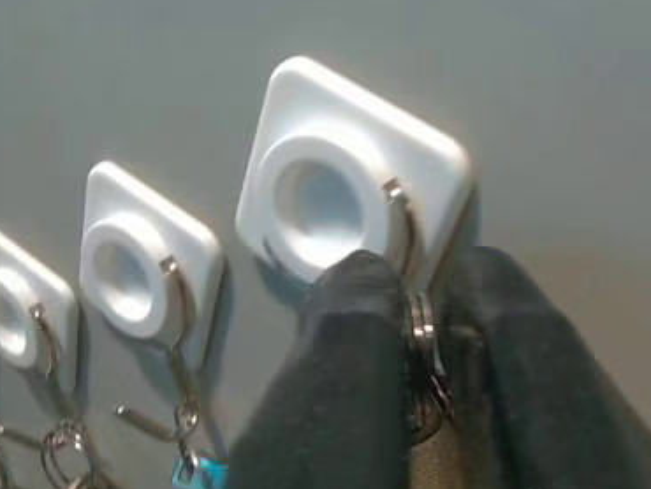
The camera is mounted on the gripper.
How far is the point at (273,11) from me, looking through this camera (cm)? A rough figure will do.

12cm

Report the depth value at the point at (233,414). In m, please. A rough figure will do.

0.17m

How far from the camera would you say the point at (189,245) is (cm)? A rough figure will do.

15cm

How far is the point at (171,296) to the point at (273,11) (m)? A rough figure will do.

0.07m

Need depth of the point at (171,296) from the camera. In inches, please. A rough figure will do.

6in

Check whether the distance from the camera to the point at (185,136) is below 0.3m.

yes

